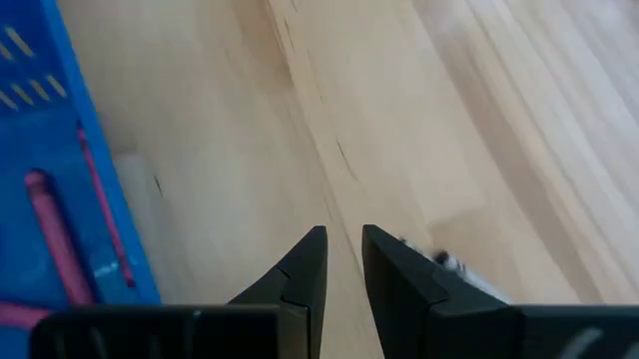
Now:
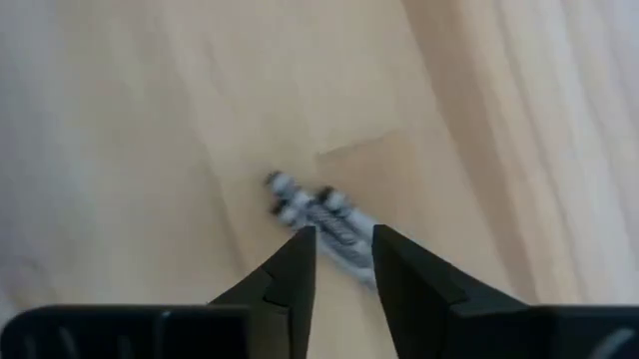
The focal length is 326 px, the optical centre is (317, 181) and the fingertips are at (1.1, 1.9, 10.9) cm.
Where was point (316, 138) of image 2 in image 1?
[423, 211]
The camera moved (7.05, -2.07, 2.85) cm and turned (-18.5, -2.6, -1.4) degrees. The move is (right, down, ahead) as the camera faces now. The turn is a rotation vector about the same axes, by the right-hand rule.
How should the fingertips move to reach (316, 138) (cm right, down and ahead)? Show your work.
Same point in image 1: (423, 211)
Lens distortion: small
With the camera's turn undone = (423, 211) rotated by (18.5, 2.6, 1.4) degrees = (443, 107)
Shift in x = 443 − 316 = 127 px
Pixels from centre = 443 − 317 = 126 px
Depth = (focal length × move right − pixels from centre × move ahead) / shift = (326 × 7.05 − 126 × 2.85) / 127 = (2298.3 − 359.1) / 127 = 1939.2 / 127 = 15.3 cm
Right of the camera = (x − centre x) × depth / focal length = (316 − 317) × 15.3 / 326 = 0.0 cm
Down from the camera = (y − centre y) × depth / focal length = (138 − 181) × 15.3 / 326 = -2.0 cm
From the fingertips = (right, down, depth) − fingertips = (0.0, -2.0, 15.3) − (1.1, 1.9, 10.9) = (-1.1, -3.9, 4.4) cm
Would the fingertips close on that exact spot? no
